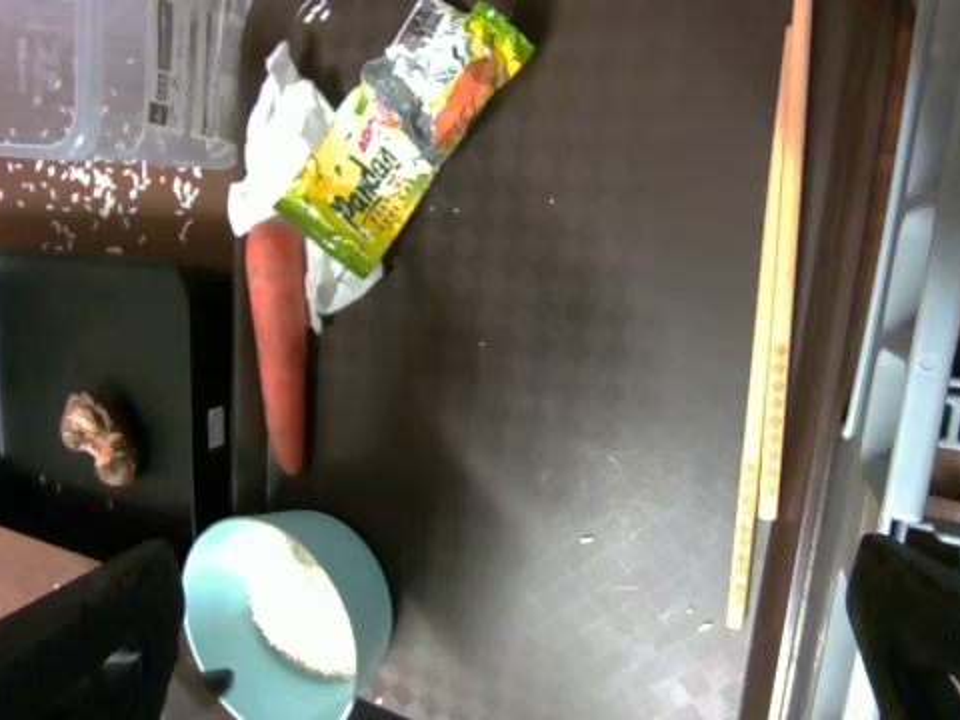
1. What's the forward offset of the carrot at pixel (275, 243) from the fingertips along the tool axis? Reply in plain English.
Depth-wise, along the approach, the carrot at pixel (275, 243) lies in front of the fingers by 0.245 m.
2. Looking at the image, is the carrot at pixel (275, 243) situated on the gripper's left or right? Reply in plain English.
With the gripper as reference, the carrot at pixel (275, 243) sits to the left.
